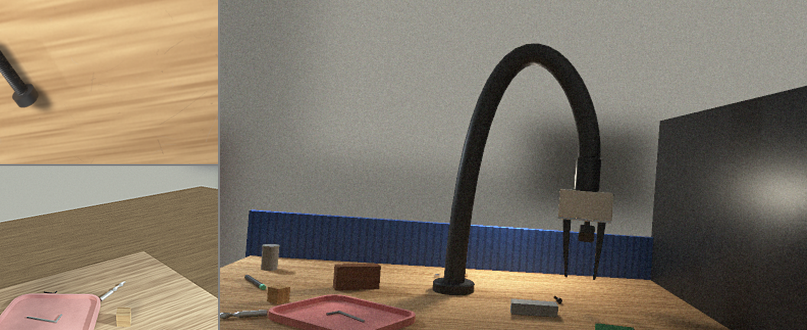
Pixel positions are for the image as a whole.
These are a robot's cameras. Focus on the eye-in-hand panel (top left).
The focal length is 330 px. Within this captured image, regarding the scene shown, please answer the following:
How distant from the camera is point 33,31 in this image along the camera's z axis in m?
0.145

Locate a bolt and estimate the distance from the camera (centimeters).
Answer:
(21, 89), 15.5 centimeters

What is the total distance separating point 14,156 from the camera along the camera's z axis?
0.198m

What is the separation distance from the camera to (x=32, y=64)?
15.6cm

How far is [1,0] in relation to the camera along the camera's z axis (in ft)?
0.450

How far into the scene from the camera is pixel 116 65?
15.4 cm

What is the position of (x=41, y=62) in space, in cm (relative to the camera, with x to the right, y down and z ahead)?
(-3.1, -0.9, 15.5)

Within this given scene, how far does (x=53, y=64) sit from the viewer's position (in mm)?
155

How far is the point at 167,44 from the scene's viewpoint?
5.76 inches

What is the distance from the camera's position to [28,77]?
6.34 inches
